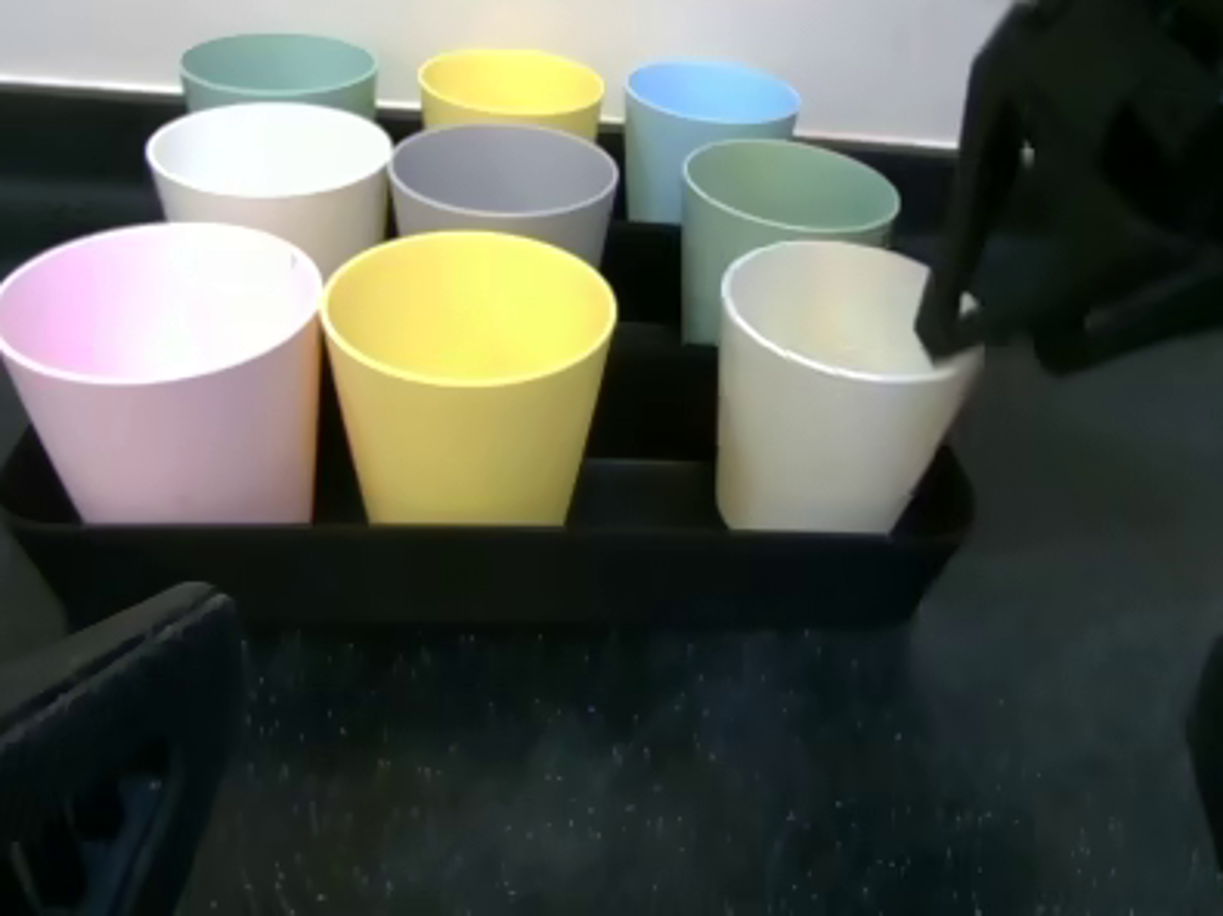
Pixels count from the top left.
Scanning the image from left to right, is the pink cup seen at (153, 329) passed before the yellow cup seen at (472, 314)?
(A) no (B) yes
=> (B)
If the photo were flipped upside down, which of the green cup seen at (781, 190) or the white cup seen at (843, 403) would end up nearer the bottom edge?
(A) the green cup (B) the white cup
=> (A)
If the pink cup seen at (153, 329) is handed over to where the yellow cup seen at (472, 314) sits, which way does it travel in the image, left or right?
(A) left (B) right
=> (B)
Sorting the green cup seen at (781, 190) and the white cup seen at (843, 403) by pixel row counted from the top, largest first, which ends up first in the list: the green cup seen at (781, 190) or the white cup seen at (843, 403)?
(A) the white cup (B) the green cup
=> (A)
